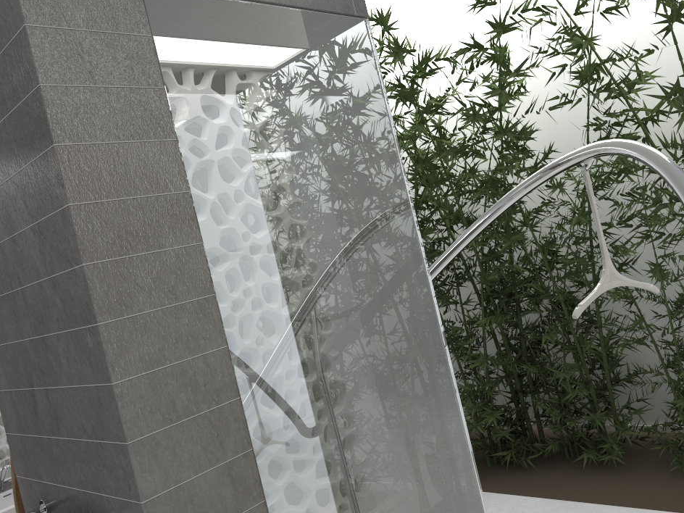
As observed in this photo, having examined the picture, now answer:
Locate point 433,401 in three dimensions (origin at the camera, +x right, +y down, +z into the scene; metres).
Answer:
(0.31, 0.49, 2.15)

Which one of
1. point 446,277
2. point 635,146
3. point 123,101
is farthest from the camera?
point 446,277

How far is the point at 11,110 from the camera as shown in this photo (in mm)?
1511

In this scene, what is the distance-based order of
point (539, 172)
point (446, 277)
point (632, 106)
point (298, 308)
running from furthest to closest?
1. point (446, 277)
2. point (632, 106)
3. point (539, 172)
4. point (298, 308)

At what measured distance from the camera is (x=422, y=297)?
2.20 metres

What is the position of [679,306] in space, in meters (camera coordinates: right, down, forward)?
(2.06, 0.31, 3.93)

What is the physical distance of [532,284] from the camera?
4468 mm

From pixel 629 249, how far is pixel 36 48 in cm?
351

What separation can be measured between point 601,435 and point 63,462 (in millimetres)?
3708

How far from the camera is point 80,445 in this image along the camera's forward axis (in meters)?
1.57

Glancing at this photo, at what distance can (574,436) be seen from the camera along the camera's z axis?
4489 millimetres

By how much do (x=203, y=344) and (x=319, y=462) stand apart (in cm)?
49

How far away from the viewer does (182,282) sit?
1.55m

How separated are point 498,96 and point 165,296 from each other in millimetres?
3160

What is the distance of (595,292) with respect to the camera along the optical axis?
8.15 ft

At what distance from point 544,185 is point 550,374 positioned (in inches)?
52.7

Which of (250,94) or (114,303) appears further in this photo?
(250,94)

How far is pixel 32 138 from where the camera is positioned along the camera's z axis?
57.5 inches

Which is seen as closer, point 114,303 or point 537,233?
point 114,303

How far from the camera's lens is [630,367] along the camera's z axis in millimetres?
4772

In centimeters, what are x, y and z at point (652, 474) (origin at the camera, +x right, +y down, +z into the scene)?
(196, 138, 405)

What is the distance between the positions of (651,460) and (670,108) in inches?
91.3

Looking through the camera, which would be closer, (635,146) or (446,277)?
(635,146)
